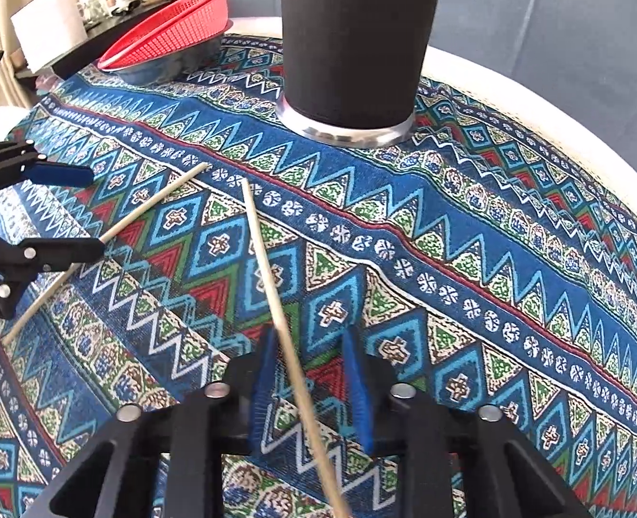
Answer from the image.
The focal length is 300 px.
Pixel (113, 133) sits 0.21 m from the camera.
Between pixel (254, 181) and pixel (377, 420), the greater distance from the camera belongs to pixel (254, 181).
Out of pixel (304, 119) and pixel (428, 216), closest to the camera is pixel (428, 216).
The distance from the camera to pixel (245, 64) is 0.28 m.
The 3D distance between pixel (377, 420) and pixel (495, 227) comes to 0.16 m.
Pixel (495, 227) has a depth from the camera of 0.17 m.
Measured point to point, pixel (254, 181) and pixel (428, 216) are 0.11 m apart.
The distance of pixel (113, 133) from pixel (245, 64) is about 0.16 m.
